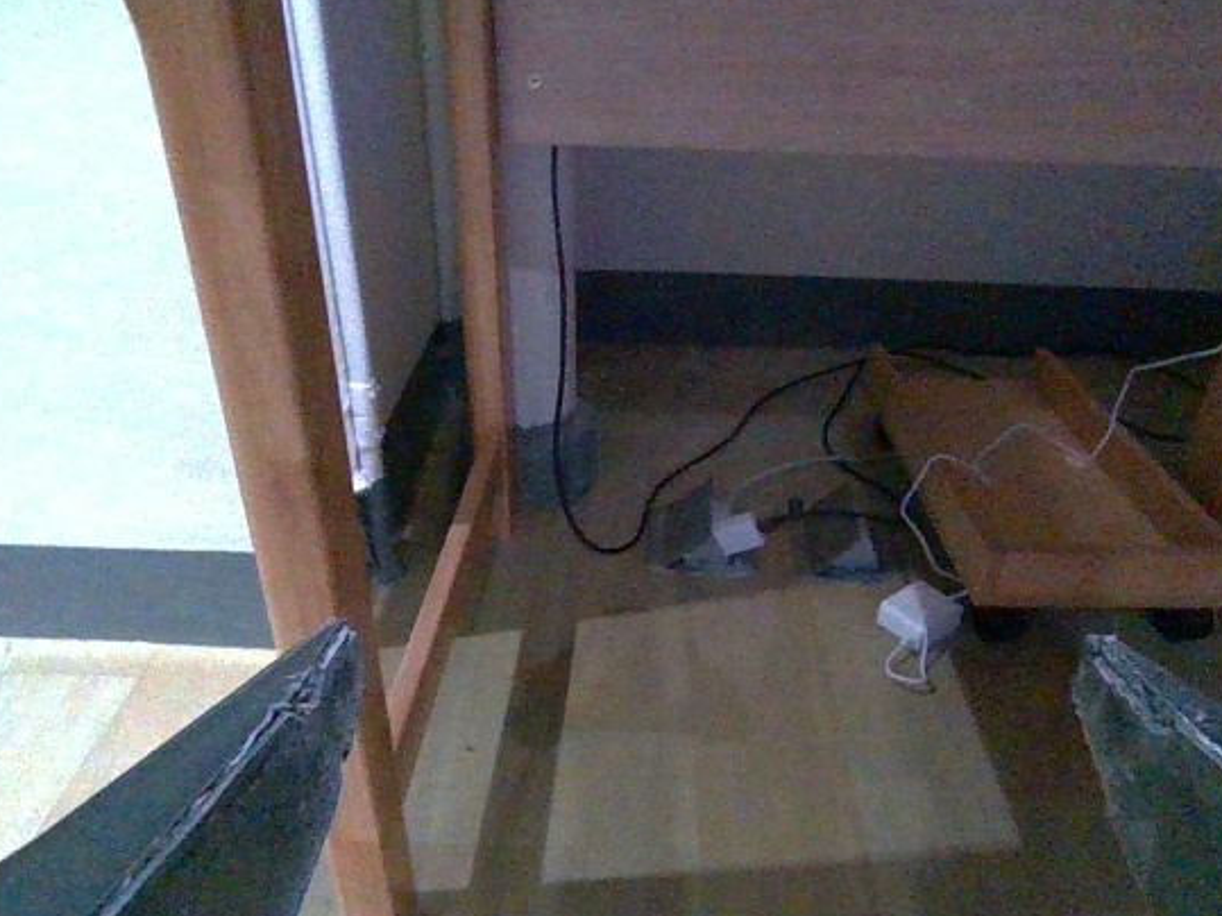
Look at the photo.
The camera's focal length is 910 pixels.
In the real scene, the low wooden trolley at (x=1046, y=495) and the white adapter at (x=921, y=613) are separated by 7 inches, point to point.
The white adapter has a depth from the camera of 35 inches.
